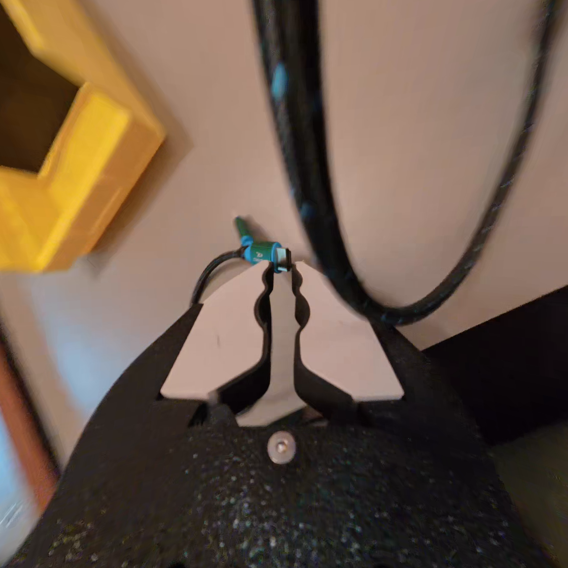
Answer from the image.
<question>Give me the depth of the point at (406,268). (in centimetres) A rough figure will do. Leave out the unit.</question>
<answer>17</answer>
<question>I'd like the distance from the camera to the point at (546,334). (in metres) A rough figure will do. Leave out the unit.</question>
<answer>0.16</answer>
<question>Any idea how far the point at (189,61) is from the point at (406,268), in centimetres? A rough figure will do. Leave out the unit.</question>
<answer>27</answer>
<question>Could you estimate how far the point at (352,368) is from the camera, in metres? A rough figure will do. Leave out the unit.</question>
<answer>0.07</answer>
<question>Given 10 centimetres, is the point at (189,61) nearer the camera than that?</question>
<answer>No</answer>
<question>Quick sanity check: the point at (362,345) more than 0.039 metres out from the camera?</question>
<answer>Yes</answer>
